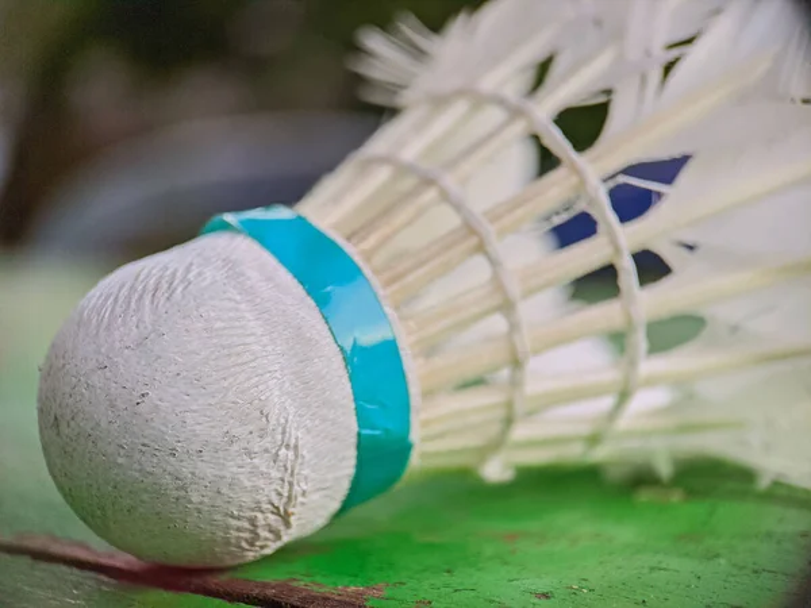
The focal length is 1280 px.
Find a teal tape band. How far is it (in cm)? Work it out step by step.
Location: (350, 337)
Edges: (283, 207), (404, 469)
Apparent span = √((404 - 283)² + (469 - 207)²) = 289 px
Actual span ≈ 2.4 cm
Depth = focal length · actual span / apparent span = 1280 · 2.4 / 289 = 10.6 cm
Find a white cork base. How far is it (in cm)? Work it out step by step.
Location: (199, 408)
Edges: (166, 251), (231, 562)
Apparent span = √((231 - 166)² + (562 - 251)²) = 318 px
Actual span ≈ 2.5 cm
Depth = focal length · actual span / apparent span = 1280 · 2.5 / 318 = 10.1 cm
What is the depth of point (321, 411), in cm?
10.4
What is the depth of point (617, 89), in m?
0.12
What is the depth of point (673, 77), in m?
0.12
